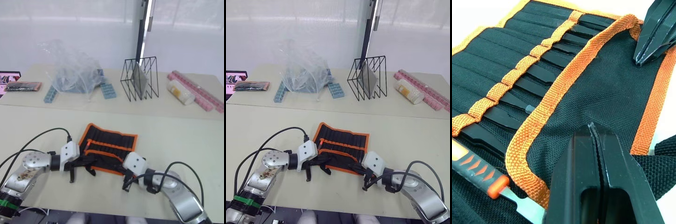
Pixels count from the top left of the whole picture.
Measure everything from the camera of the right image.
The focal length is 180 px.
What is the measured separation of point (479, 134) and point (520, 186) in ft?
0.14

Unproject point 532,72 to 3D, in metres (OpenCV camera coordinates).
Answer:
(-0.024, -0.030, 0.140)

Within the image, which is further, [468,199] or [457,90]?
[457,90]

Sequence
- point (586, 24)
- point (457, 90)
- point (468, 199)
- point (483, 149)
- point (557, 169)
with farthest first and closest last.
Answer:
1. point (586, 24)
2. point (457, 90)
3. point (483, 149)
4. point (468, 199)
5. point (557, 169)

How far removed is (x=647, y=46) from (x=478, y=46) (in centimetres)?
14.2

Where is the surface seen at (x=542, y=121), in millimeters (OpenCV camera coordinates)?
(-12, 5, 107)

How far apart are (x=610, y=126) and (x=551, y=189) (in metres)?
0.06

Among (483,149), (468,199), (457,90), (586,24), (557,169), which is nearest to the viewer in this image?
(557,169)

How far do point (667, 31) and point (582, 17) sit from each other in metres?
0.09

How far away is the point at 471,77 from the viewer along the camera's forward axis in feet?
0.46

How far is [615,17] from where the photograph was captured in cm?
17.5

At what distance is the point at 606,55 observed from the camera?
0.463 feet

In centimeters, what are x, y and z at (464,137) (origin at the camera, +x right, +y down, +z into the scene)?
(-5.8, 1.5, 11.1)

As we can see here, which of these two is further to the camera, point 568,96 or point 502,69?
point 502,69

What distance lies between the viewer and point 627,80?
13.1 centimetres

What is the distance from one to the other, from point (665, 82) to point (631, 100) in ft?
0.10

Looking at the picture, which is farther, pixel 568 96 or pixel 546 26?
pixel 546 26

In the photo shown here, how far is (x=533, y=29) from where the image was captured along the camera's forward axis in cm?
17.7

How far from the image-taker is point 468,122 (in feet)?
0.37

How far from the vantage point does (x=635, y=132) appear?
106mm

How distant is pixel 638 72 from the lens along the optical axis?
136mm

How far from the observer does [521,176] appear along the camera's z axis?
0.293ft

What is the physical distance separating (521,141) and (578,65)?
0.07 m
